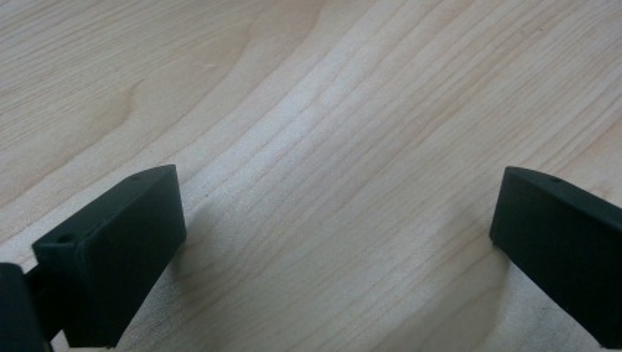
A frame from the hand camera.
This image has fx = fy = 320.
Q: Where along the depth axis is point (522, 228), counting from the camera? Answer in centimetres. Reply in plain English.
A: Seen from the camera, point (522, 228) lies at a depth of 7.9 cm.
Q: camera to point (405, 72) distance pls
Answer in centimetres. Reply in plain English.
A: From where the picture was taken, point (405, 72) is about 13.2 cm away.
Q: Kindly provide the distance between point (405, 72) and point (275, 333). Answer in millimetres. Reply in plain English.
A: The Euclidean distance from point (405, 72) to point (275, 333) measures 110 mm.
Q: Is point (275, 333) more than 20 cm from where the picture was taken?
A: No
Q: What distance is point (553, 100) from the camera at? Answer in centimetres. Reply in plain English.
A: Point (553, 100) sits 12.7 cm from the camera.
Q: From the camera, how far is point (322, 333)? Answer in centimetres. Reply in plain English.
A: Along the camera's viewing axis, point (322, 333) is 9.1 cm out.
